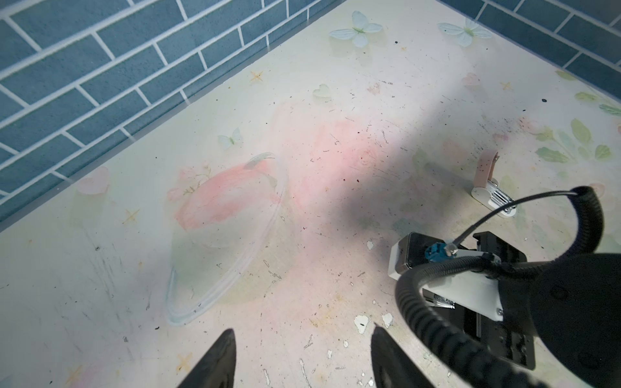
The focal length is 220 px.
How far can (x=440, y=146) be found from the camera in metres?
0.38

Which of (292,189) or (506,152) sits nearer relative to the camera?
(292,189)

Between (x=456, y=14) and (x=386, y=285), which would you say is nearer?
(x=386, y=285)

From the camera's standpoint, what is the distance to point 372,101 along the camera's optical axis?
0.41 meters

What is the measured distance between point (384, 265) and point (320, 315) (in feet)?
0.37

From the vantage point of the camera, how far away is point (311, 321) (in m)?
0.29

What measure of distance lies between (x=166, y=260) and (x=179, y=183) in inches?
4.53

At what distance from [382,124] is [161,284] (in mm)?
428

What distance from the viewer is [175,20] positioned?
34.0 centimetres

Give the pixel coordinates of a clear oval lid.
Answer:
(228,241)

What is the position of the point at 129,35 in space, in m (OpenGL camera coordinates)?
(-0.248, 0.237, -0.314)

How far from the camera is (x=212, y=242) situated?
1.054ft

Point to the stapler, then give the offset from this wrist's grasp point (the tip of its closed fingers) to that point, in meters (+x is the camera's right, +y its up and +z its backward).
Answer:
[488, 188], offset (0.279, 0.082, -0.230)

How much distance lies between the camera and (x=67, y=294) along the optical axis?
0.30 meters

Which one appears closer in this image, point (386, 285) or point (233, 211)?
point (386, 285)

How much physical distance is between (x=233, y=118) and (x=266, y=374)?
377mm

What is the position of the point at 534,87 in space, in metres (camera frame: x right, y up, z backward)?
(0.457, 0.227, -0.430)

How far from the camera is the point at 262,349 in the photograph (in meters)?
0.28

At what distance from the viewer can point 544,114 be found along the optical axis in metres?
0.41
